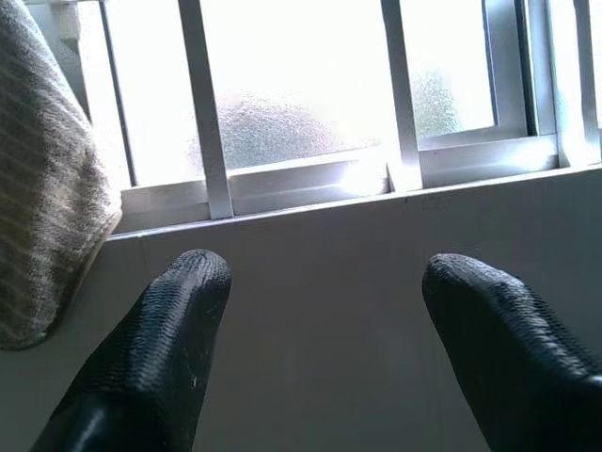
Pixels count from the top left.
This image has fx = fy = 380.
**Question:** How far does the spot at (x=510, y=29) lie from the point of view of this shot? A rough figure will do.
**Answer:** 41 centimetres

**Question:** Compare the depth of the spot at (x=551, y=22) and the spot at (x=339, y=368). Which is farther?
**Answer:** the spot at (x=551, y=22)

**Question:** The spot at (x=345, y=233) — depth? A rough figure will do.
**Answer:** 29 centimetres

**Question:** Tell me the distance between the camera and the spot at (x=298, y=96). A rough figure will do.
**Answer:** 39 centimetres

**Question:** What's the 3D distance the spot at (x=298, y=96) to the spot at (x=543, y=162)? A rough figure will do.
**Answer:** 27 centimetres

